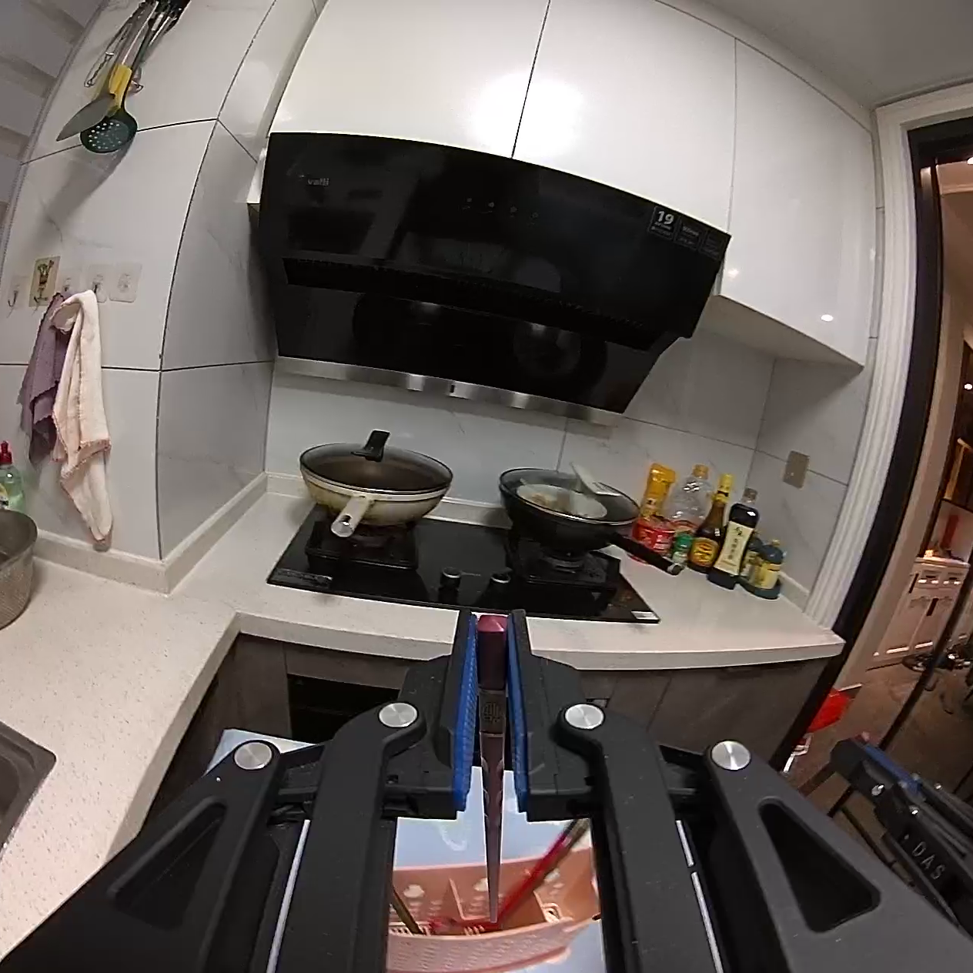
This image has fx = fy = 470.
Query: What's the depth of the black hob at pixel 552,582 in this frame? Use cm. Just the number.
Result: 97.9
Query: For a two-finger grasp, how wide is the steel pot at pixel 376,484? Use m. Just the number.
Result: 0.176
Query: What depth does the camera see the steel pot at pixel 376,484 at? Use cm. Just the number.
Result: 88.1
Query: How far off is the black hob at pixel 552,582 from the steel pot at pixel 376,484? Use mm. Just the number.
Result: 412
